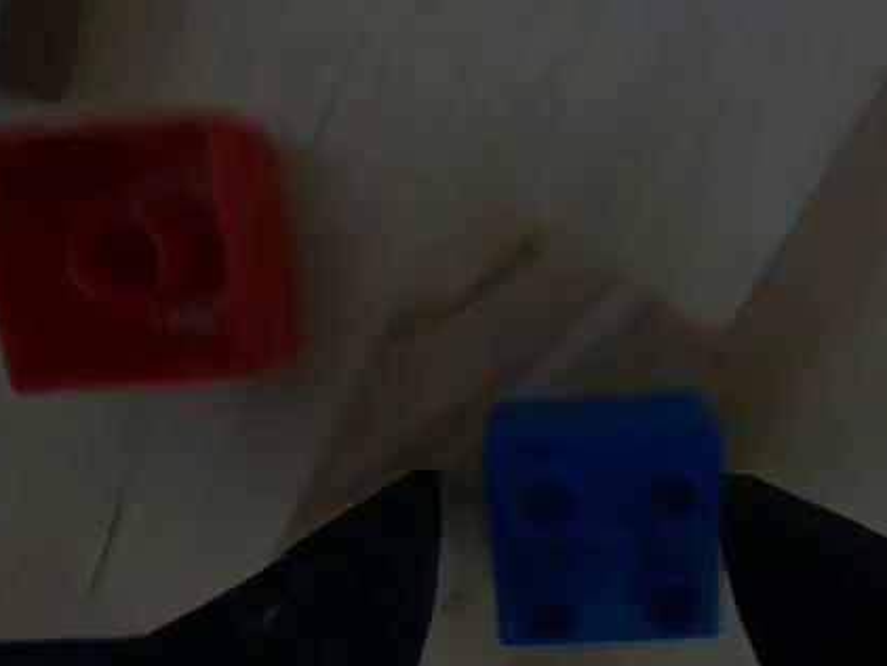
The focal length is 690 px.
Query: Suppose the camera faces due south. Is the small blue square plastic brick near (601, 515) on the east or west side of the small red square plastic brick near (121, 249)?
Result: west
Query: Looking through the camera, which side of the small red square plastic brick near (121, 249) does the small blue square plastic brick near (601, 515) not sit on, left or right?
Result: left
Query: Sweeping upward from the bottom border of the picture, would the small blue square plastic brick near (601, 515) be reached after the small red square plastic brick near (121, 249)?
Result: no
